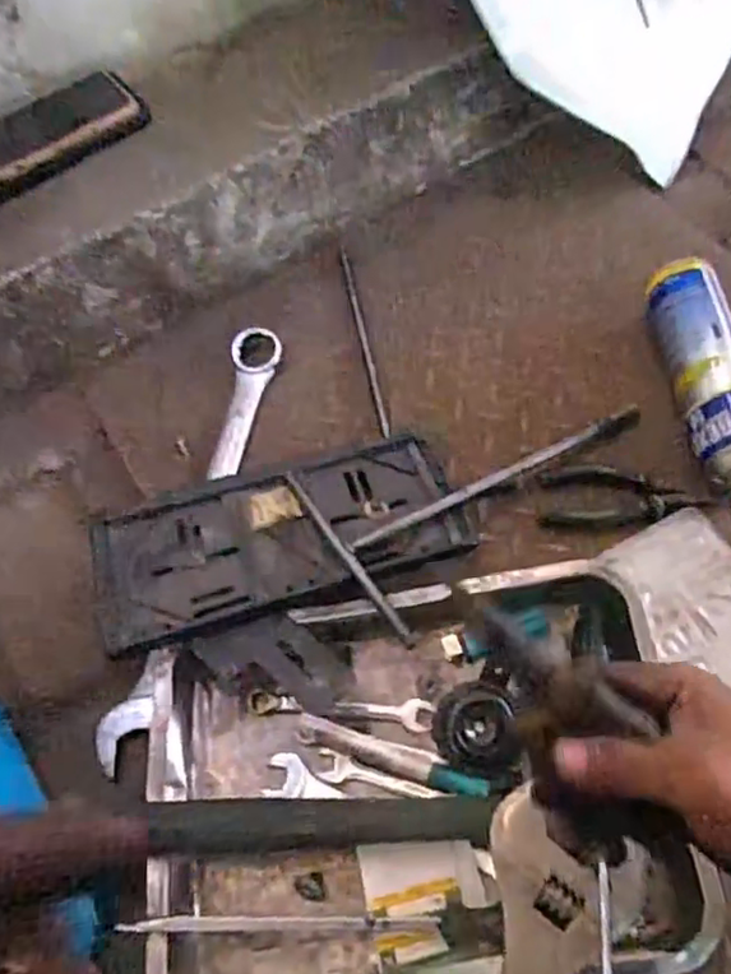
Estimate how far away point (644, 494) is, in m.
0.636
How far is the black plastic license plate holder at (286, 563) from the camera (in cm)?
61.1
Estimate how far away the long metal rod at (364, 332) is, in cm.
73.9
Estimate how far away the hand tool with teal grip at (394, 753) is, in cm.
54.3
